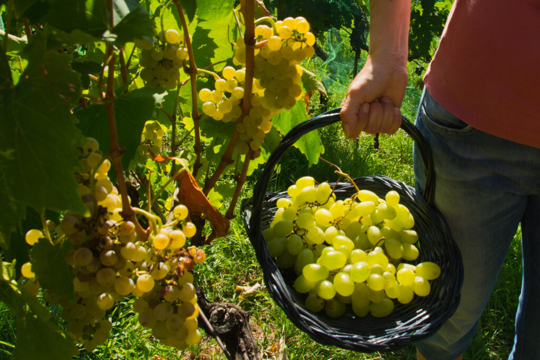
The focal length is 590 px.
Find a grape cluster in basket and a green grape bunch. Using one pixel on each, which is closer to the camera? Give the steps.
Grape cluster in basket: pixel (349, 249), depth ~ 90.9 cm
Green grape bunch: pixel (121, 262), depth ~ 56.8 cm
Comparison: 56.8 < 90.9
Closer to the camera: green grape bunch
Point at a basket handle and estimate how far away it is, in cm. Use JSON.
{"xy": [320, 124], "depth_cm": 80.5}
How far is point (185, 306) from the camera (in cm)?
60.1
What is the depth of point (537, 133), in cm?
83.3
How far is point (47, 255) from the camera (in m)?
0.607
